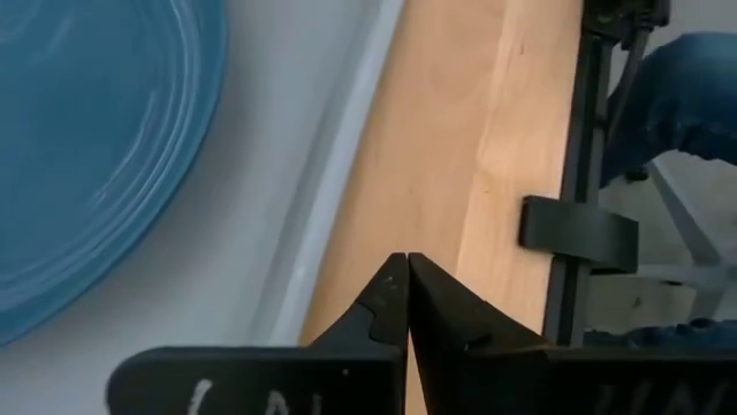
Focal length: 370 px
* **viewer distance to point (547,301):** 18 centimeters
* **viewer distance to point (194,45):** 17 centimeters
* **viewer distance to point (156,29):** 17 centimeters
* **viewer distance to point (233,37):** 18 centimeters
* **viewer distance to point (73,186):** 16 centimeters
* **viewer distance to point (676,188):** 117 centimeters
